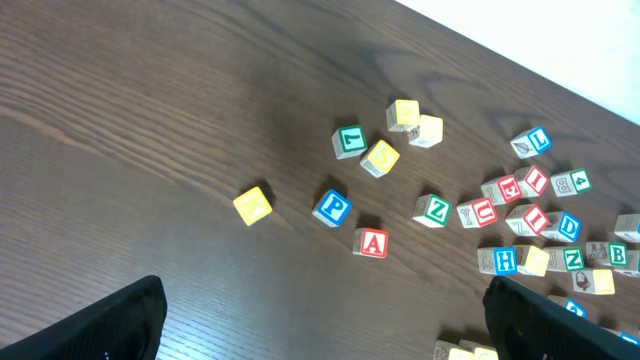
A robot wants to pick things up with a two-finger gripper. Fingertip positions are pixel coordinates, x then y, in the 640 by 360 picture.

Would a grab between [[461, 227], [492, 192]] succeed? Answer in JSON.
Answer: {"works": false, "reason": "blocked"}

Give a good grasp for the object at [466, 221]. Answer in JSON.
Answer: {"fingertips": [[456, 193], [489, 230]]}

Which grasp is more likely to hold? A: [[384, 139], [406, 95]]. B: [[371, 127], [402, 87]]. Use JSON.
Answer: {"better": "A", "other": "slips"}

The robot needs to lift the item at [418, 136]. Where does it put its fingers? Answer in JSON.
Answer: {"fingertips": [[385, 102], [433, 150]]}

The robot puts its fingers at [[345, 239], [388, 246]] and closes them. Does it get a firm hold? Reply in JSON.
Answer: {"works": true}

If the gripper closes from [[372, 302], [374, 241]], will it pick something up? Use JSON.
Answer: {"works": false, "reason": "finger_hits_object"}

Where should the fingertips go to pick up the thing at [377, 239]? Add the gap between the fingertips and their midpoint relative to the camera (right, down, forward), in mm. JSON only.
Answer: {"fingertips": [[359, 274], [372, 211]], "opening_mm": 74, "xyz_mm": [51, 72, 376]}

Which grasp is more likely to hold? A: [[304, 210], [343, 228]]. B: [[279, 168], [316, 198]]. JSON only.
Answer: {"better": "A", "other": "finger_hits_object"}

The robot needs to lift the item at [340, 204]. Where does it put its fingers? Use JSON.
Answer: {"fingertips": [[310, 195], [347, 223]]}

